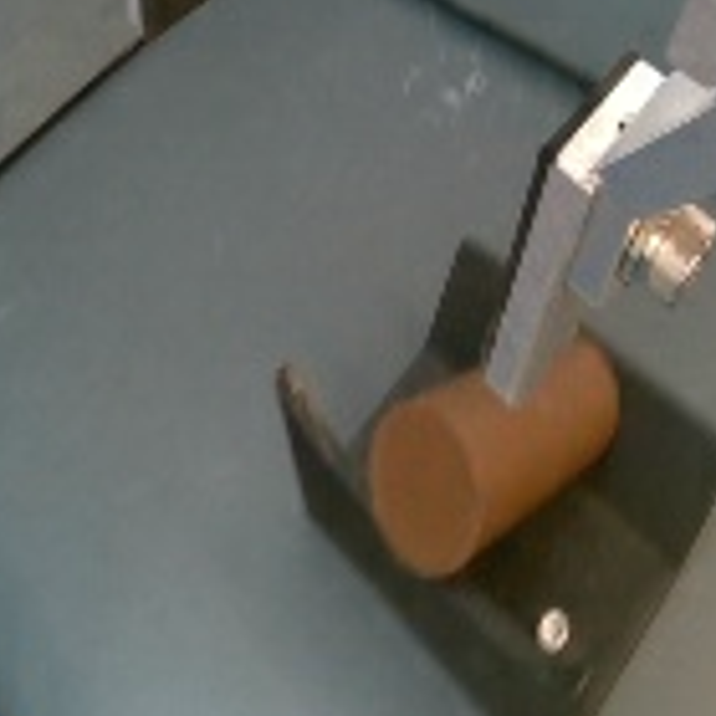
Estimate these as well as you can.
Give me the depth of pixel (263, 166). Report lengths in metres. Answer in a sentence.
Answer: The distance from the camera to pixel (263, 166) is 0.427 metres.
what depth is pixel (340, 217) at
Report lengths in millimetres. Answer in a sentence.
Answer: From the viewpoint of this photo, pixel (340, 217) is 405 millimetres away.
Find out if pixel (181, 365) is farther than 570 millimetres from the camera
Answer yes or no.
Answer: no
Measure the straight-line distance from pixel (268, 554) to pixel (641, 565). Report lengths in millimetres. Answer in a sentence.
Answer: The 3D distance between pixel (268, 554) and pixel (641, 565) comes to 142 millimetres.
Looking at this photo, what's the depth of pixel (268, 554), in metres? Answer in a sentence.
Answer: The distance from the camera to pixel (268, 554) is 0.328 metres.
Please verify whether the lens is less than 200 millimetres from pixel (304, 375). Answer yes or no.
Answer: no
